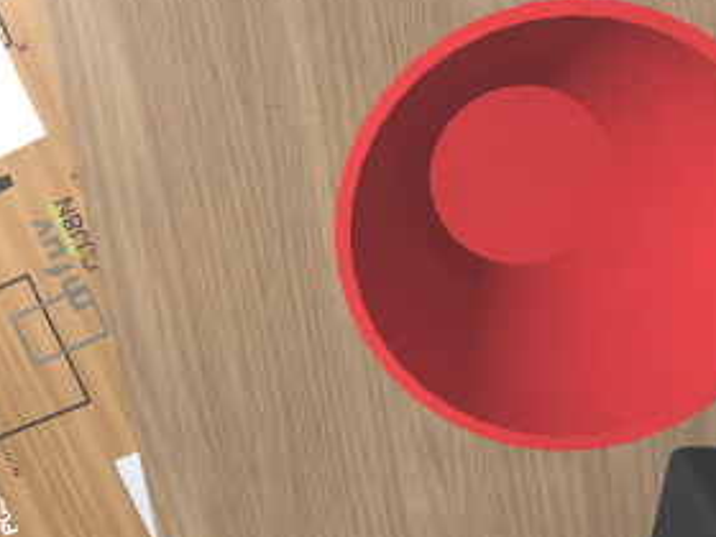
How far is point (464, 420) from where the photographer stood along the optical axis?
176 millimetres

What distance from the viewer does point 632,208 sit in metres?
0.246

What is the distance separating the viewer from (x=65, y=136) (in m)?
0.285

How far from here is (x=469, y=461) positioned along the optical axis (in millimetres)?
292

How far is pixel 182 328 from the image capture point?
0.293 metres

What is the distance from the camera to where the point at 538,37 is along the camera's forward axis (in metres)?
0.179

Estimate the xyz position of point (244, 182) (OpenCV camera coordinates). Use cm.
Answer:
(-3.6, -2.7, 28.1)

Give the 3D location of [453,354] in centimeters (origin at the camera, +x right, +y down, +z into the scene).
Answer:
(2.1, 1.9, 19.9)

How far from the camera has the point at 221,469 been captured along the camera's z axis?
0.302m

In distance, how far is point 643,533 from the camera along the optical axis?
0.956 ft
